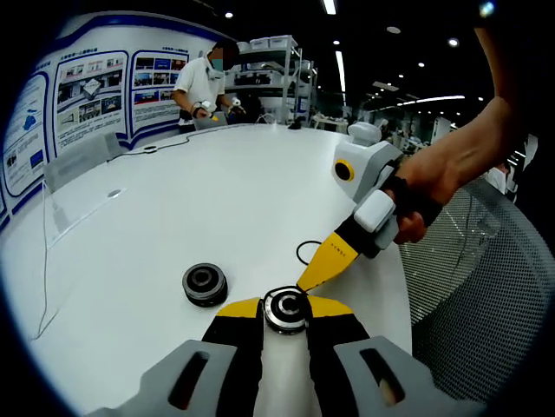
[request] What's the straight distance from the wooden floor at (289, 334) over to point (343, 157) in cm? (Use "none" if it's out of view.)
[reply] none
[request] What's the z-distance of point (179, 296) from the camera in cm?
[reply] 14.9 centimetres
[request] Please report the distance between the lens and point (135, 217). (Unit: cm)
[reply] 24.9 centimetres
[request] Give the pixel coordinates of a tape measure. (Use "none" if it's out of view.)
[reply] none
